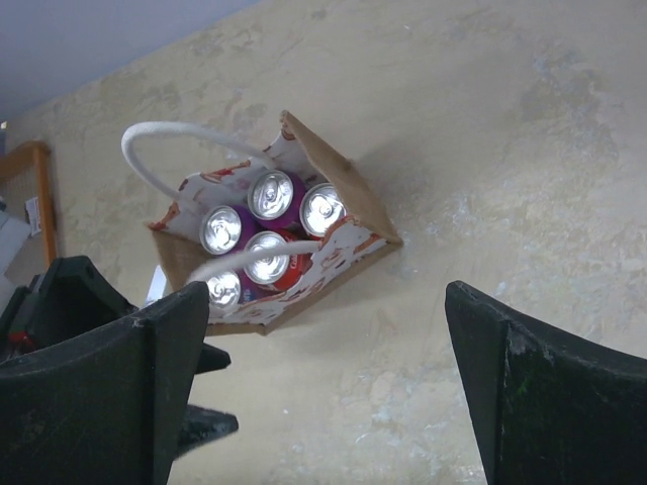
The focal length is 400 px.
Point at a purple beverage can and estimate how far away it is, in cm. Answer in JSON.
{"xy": [229, 226], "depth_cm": 42.9}
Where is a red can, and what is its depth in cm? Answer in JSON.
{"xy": [277, 273], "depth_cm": 39.8}
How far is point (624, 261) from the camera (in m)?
0.390
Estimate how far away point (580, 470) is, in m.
0.074
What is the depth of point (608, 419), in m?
0.064
